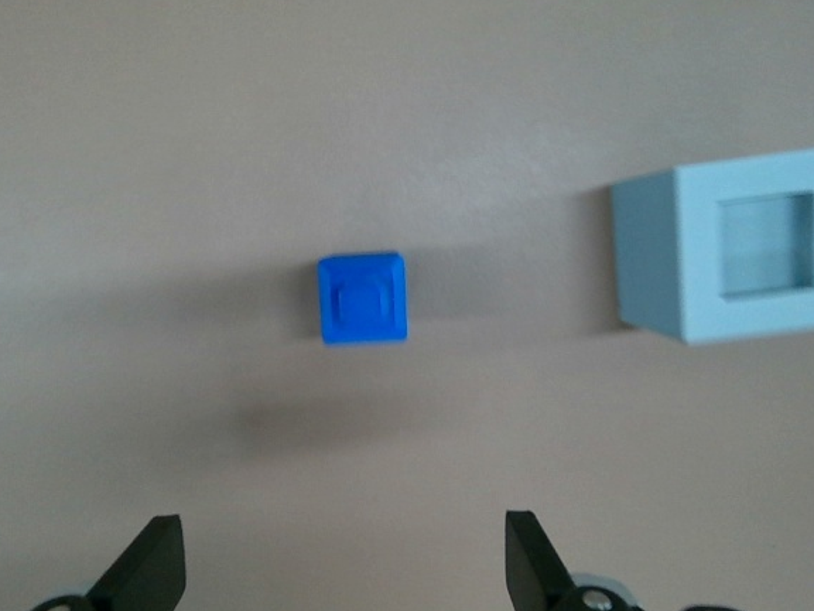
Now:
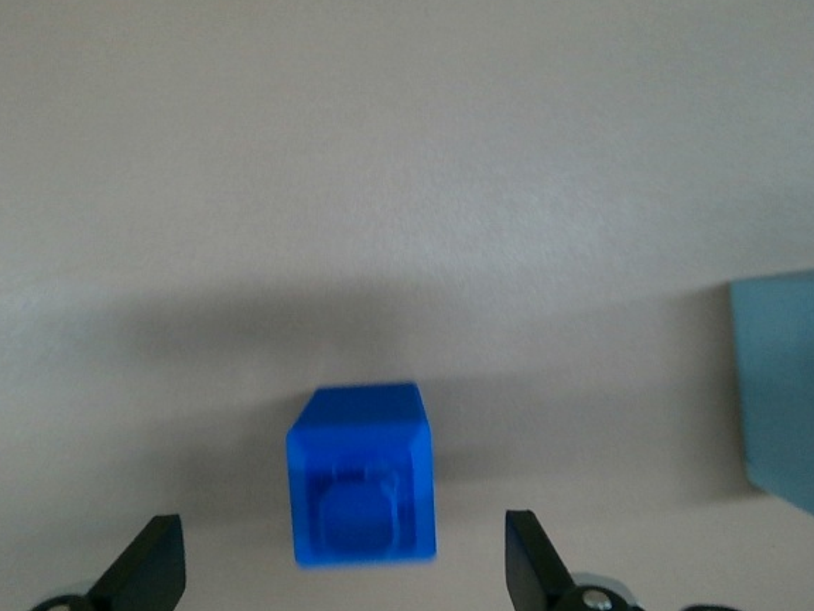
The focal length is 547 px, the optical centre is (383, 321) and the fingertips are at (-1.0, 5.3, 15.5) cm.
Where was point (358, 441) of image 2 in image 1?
[361, 264]
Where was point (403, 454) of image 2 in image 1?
[388, 273]
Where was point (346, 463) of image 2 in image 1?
[354, 277]
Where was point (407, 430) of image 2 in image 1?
[390, 259]
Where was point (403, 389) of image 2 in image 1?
[388, 254]
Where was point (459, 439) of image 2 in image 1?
[426, 290]
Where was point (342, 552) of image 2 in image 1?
[352, 330]
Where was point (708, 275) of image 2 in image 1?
[598, 178]
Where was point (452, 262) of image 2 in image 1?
[423, 168]
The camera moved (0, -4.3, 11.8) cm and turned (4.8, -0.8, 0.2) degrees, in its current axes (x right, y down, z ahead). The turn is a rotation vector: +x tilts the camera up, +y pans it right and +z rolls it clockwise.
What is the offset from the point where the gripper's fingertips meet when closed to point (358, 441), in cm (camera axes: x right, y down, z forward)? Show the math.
Match in image 1: (361, 264)
Lens distortion: small
Corrected for the turn = (361, 264) rotated by (-4.8, 0.8, -0.2) degrees = (369, 310)
Shift in y = 310 - 441 = -131 px
Pixels from centre = 310 - 321 = -11 px
Depth = (focal length * move down - pixels from centre * move ahead) / shift = (547 * (-4.3) - (-11) * 11.8) / (-131) = (-2352.1 - (-129.8)) / (-131) = -2222.3 / (-131) = 17.0 cm
Right of the camera = (x - centre x) * depth / focal length = (358 - 383) * 17.0 / 547 = -0.8 cm
Down from the camera = (y - centre y) * depth / focal length = (441 - 321) * 17.0 / 547 = 3.7 cm
From the fingertips = (right, down, depth) - fingertips = (-0.8, 3.7, 17.0) - (-1.0, 5.3, 15.5) = (0.2, -1.6, 1.5) cm
Between the fingers? no
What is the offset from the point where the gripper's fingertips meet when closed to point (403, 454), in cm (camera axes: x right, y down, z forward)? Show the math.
Match in image 1: (388, 273)
Lens distortion: small
Corrected for the turn = (388, 273) rotated by (-4.8, 0.8, -0.2) degrees = (396, 319)
Shift in y = 319 - 454 = -135 px
Pixels from centre = 319 - 321 = -2 px
Depth = (focal length * move down - pixels from centre * move ahead) / shift = (547 * (-4.3) - (-2) * 11.8) / (-135) = (-2352.1 - (-23.6)) / (-135) = -2328.5 / (-135) = 17.2 cm
Right of the camera = (x - centre x) * depth / focal length = (403 - 383) * 17.2 / 547 = 0.6 cm
Down from the camera = (y - centre y) * depth / focal length = (454 - 321) * 17.2 / 547 = 4.2 cm
From the fingertips = (right, down, depth) - fingertips = (0.6, 4.2, 17.2) - (-1.0, 5.3, 15.5) = (1.6, -1.1, 1.7) cm
Between the fingers? no
